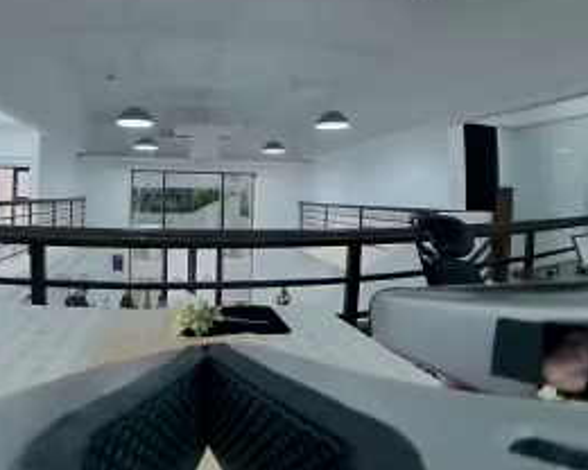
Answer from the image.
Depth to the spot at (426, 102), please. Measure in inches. 189.5 in.
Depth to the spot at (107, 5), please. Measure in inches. 119.1 in.
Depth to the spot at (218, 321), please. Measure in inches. 40.8 in.
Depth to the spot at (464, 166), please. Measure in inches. 201.5 in.
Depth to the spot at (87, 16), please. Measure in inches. 123.1 in.
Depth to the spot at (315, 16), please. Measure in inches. 152.9 in.
